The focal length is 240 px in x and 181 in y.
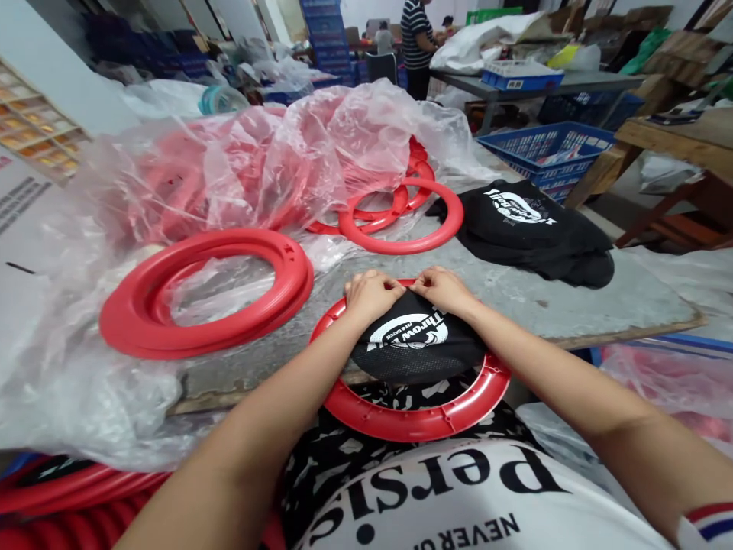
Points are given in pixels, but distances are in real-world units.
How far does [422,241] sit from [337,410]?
40.4 cm

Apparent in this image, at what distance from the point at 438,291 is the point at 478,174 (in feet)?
1.826

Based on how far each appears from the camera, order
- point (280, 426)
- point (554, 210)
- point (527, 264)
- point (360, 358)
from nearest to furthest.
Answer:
point (280, 426), point (360, 358), point (527, 264), point (554, 210)

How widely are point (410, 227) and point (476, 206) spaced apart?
16.0cm

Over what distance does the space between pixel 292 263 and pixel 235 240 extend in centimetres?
14.8

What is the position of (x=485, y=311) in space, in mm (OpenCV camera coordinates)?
(160, 65, 303)

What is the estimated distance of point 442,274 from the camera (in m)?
0.357

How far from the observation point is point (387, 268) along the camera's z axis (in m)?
0.497

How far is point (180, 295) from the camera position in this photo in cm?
49.7

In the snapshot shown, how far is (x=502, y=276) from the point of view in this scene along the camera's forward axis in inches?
17.00

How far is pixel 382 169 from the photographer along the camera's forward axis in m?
0.598

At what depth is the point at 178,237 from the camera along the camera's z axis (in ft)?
1.802

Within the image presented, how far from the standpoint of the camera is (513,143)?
1.494 m

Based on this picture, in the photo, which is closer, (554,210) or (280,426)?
(280,426)

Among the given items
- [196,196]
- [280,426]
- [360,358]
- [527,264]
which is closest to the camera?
[280,426]

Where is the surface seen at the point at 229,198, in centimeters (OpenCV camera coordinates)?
(-26.1, -19.9, 51.5)

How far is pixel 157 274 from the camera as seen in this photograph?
480 mm

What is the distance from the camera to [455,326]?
0.358m

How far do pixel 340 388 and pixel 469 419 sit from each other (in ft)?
0.562

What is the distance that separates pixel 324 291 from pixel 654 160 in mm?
2682

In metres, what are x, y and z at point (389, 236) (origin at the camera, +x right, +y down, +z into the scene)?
(0.057, -0.116, 0.552)

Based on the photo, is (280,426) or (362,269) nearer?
(280,426)

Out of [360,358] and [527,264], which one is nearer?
[360,358]
